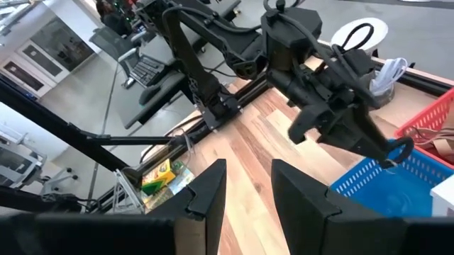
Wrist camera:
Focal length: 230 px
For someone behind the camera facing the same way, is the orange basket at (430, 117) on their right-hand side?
yes

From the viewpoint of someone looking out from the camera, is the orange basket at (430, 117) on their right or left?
right

